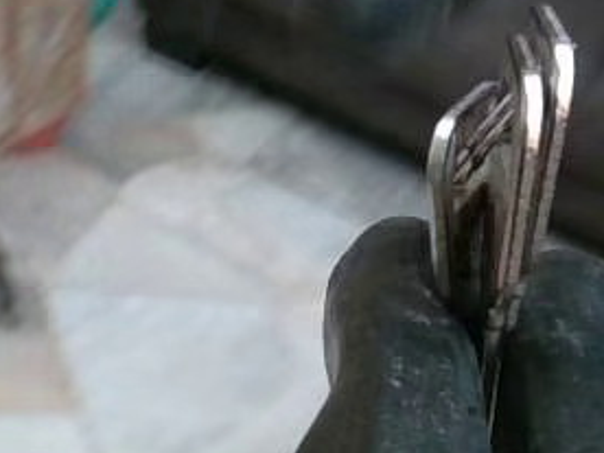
I'd like the distance from the camera to the keys located at 506,167. I need it in centimeters.
Answer:
7.3
Any idea how far the keys located at 506,167 is from pixel 591,408? I need it in centimeters.
Answer:
2.1
Figure out whether pixel 486,178 or pixel 1,108 is nearer the camera.
Answer:
pixel 486,178
How far from the camera would you say pixel 467,106 is? I need it in centimeters.
Answer:
7.9
What distance is pixel 462,331 from the camera at? I need it in centimeters.
Answer:
7.7
What distance separates pixel 1,108 from pixel 467,106? I need it in centimeters.
Answer:
105.7
How far is pixel 462,331 to pixel 130,410? I need it in centimeters.
Answer:
107.2
How far from the camera would you say pixel 130,410 is? I need it in centimeters.
Answer:
110.3
